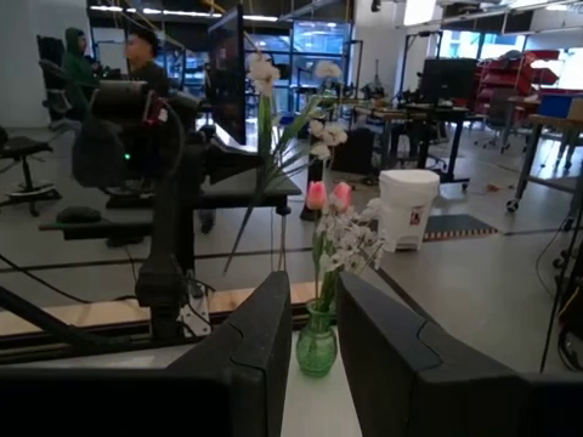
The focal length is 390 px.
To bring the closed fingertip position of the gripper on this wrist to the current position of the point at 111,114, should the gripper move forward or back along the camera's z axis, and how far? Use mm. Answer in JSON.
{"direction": "forward", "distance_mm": 375}

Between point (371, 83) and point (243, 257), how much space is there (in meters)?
3.85

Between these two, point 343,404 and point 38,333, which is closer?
point 343,404

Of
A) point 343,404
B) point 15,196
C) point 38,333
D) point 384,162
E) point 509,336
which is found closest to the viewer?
point 343,404

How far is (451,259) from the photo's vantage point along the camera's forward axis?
10.472ft

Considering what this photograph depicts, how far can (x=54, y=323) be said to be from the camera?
0.67 m

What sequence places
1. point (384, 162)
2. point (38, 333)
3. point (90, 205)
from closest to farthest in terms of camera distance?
point (38, 333)
point (90, 205)
point (384, 162)

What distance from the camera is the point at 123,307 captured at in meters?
0.84

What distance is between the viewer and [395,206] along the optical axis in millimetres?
3138

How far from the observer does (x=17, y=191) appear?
3.52 meters

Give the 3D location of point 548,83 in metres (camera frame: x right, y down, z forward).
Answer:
(3.176, -1.678, 4.975)

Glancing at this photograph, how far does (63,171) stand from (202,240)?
2.15m

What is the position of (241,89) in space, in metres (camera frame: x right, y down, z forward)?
(-0.149, -0.377, 1.151)

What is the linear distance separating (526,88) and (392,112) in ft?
5.68

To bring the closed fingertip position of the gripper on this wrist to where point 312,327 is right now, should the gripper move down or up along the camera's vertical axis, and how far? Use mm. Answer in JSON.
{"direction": "down", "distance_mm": 165}

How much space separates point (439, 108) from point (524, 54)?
55.21 inches

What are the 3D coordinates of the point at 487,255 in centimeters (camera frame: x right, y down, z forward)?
(161.3, 30.6, 330.1)

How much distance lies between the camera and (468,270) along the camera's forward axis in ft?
9.94

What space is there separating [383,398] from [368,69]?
610.0 centimetres

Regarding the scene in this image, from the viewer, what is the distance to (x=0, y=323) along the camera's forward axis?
0.75 meters

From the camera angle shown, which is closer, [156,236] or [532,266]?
[156,236]

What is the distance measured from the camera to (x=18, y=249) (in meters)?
2.85

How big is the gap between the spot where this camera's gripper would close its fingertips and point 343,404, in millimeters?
607

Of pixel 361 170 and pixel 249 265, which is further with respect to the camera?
pixel 361 170

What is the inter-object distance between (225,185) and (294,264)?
1721mm

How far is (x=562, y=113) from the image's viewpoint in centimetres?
350.5

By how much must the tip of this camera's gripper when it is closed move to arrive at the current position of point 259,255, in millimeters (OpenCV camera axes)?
(-257, 265, 2917)
